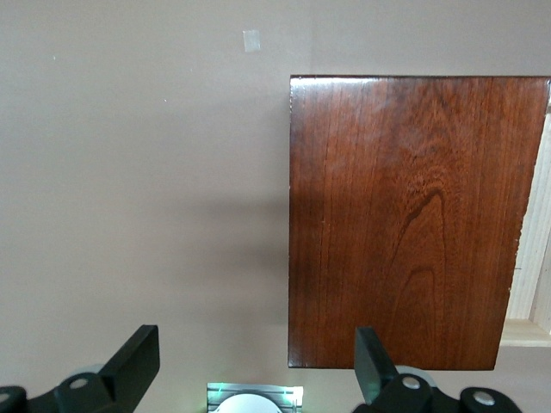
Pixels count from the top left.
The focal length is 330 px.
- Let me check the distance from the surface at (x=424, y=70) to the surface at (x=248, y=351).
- 59.2 cm
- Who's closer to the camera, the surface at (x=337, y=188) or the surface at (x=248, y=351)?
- The surface at (x=337, y=188)
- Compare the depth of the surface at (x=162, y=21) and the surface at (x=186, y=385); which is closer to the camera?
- The surface at (x=162, y=21)
